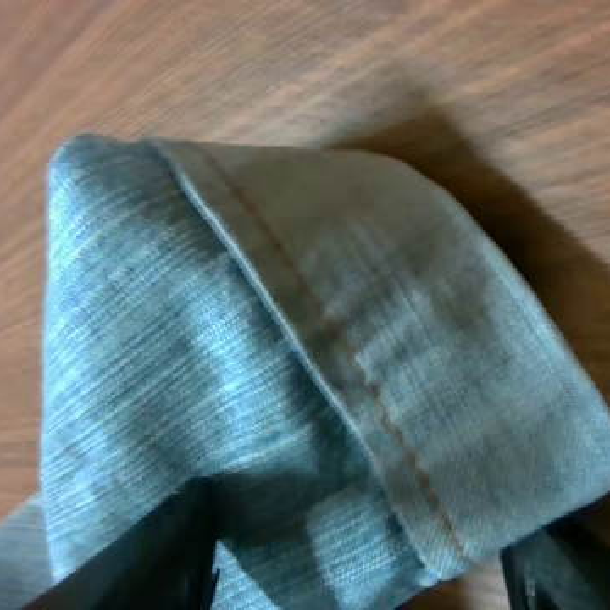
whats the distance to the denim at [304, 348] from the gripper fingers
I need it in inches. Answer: 1.4 inches
